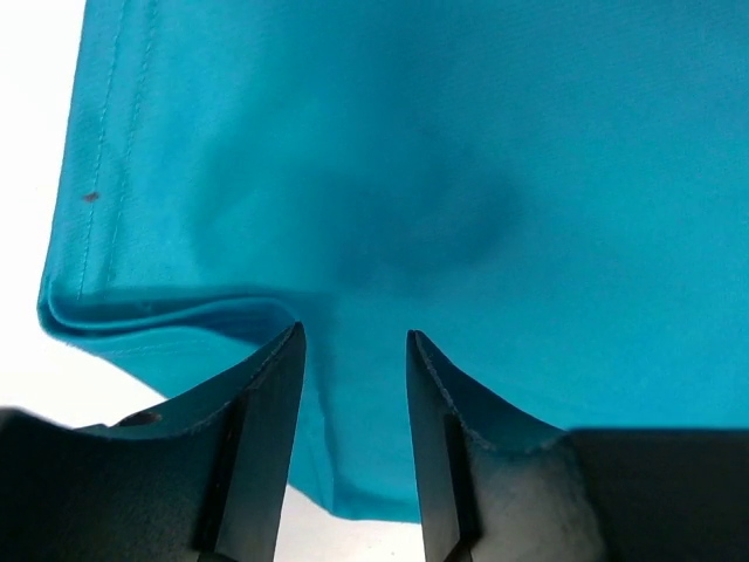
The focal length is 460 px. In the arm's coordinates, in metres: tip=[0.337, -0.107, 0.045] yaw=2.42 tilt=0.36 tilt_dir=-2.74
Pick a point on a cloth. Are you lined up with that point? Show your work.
Cloth: at (508, 178)
Where the gripper would land: (344, 282)
Offset right in the image ≈ 0.059 m
Offset up in the image ≈ 0.040 m
Image right, in the arm's axes = (cos(yaw), sin(yaw)) = (cos(2.42), sin(2.42)) = (-0.751, 0.661)
Image up, in the arm's axes = (-sin(yaw), cos(yaw)) = (-0.661, -0.751)
Move = offset right × image right + offset up × image up = 0.059 × (-0.751, 0.661) + 0.040 × (-0.661, -0.751) = (-0.071, 0.009) m
Goal = tip + move = (0.337, -0.107) + (-0.071, 0.009) = (0.266, -0.098) m
Distance to move = √((-0.071)² + 0.009²) = 0.072 m
Lined up (within 0.02 m)? 0.072 ≥ 0.02, so no
